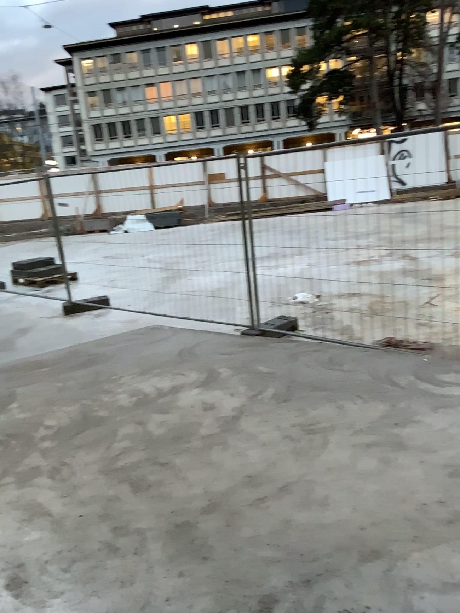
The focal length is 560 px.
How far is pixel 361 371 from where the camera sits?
432 cm

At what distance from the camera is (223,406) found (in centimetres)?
393

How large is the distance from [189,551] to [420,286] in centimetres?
303

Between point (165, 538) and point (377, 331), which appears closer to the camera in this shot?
point (165, 538)

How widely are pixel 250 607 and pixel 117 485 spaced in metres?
1.21

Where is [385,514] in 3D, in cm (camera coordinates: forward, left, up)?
(236, -65, -87)

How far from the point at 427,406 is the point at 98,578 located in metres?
2.21

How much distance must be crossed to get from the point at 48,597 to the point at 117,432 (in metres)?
1.60

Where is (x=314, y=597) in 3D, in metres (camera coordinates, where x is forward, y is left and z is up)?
(1.93, -0.29, -0.99)

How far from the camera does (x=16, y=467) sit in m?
3.35

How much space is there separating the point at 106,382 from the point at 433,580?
133 inches

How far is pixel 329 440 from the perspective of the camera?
317 cm

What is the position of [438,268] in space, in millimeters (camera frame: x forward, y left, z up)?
(4348, -1618, 296)

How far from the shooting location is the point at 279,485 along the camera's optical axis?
274 cm

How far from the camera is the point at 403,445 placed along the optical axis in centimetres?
299

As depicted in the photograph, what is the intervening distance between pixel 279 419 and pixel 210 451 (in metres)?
0.56

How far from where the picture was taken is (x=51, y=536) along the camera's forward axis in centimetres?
252

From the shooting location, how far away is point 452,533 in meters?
2.18

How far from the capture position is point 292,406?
3.78 m
